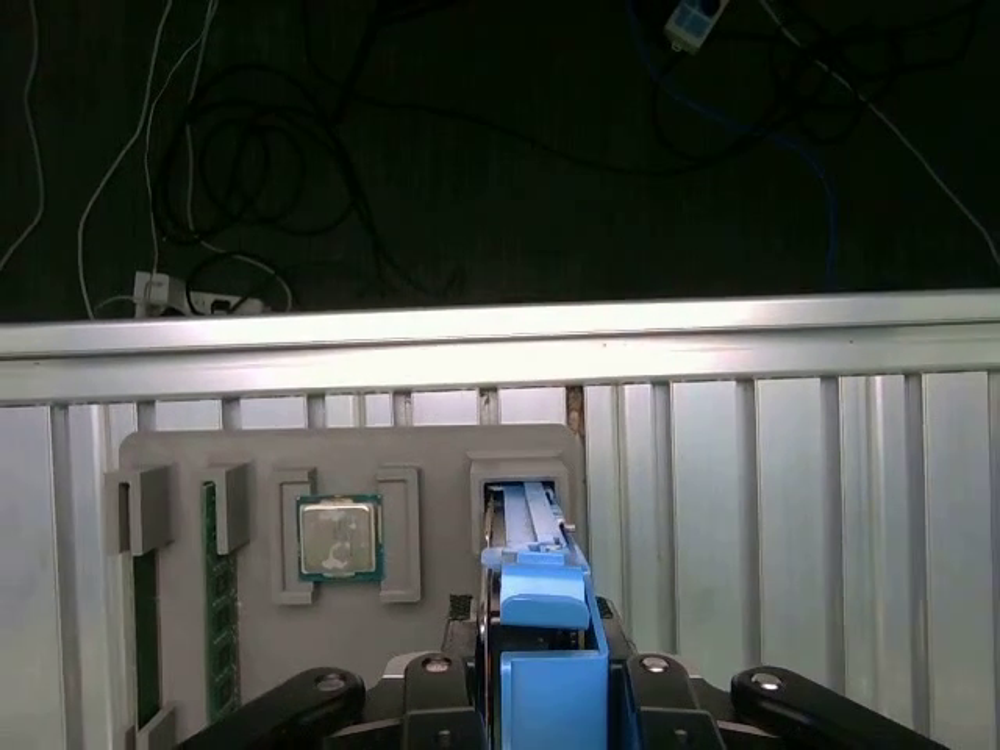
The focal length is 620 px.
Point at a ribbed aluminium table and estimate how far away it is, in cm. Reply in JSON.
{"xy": [782, 516], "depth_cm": 28.9}
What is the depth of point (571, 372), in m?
0.287
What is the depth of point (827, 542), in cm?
29.0
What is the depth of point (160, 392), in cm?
28.5
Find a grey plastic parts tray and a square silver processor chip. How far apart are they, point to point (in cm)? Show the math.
Grey plastic parts tray: pixel (424, 452), depth ~ 27.8 cm
Square silver processor chip: pixel (339, 539), depth ~ 26.6 cm
Gap in the image plane ~ 5.1 cm
Depth gap = 27.8 - 26.6 = 1.2 cm
Distance = sqrt(gap in the image plane**2 + depth gap**2) = sqrt(5.1**2 + 1.2**2) = 5.2 cm
